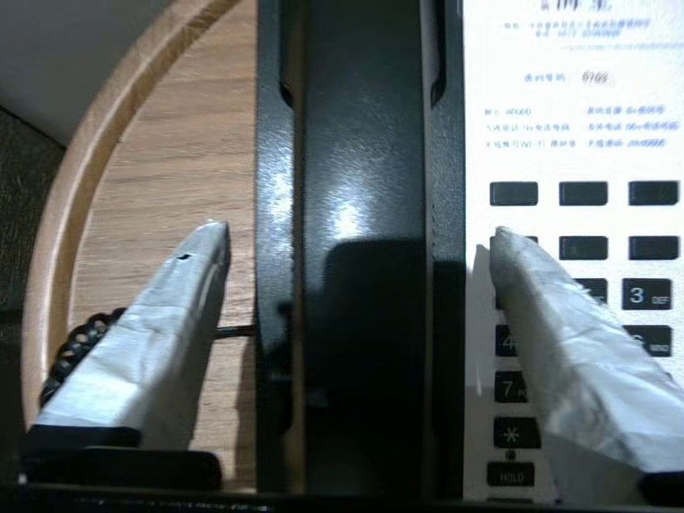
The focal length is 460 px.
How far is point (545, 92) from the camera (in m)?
0.15
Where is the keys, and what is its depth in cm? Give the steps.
Pixel: (584, 246)
Edges: (559, 248), (607, 248)
Size in the image = 607 - 559 = 48 px
Real size ~ 1.5 cm
Distance from the camera = focal length * real size / size in the image = 460 * 1.5 / 48 = 14.4 cm
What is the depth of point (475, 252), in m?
0.15
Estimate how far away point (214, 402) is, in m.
0.19
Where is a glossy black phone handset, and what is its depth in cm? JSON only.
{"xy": [360, 142], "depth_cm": 11.2}
